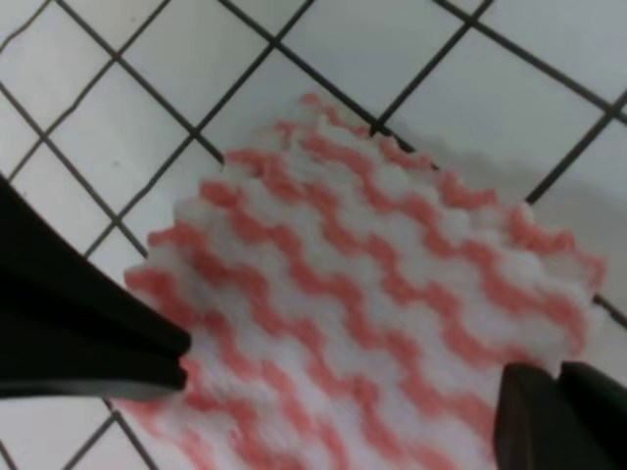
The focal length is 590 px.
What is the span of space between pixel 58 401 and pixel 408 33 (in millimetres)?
156

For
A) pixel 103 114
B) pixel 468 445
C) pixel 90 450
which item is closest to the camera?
pixel 468 445

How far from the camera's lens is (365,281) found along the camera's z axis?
15.7 centimetres

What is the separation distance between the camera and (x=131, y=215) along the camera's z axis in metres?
0.196

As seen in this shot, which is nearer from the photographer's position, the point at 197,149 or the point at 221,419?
the point at 221,419

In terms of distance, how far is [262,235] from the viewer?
0.540 ft

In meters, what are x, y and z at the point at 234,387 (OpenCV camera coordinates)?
(-0.018, 0.035, 0.156)

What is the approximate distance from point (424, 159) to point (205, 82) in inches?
3.12

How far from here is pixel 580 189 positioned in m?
0.152

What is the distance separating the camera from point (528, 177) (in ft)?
0.514

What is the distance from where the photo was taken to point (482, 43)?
16.9 cm

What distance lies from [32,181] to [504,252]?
161 millimetres

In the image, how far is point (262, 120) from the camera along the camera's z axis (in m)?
0.187

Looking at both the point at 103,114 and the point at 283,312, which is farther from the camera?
the point at 103,114

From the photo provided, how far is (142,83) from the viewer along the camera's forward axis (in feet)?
0.676

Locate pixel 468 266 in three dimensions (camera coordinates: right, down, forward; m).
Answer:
(0.042, 0.004, 0.152)

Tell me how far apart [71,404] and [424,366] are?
11.2 cm

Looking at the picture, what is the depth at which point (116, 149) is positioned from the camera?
20.4cm

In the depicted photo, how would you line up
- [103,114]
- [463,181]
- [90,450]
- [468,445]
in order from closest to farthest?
[468,445] → [463,181] → [90,450] → [103,114]

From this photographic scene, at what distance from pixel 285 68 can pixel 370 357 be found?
96mm

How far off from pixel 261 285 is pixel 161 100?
0.268 feet

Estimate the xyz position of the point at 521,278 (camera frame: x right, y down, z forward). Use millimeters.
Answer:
(54, 6, 148)

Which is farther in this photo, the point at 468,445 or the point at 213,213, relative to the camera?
the point at 213,213
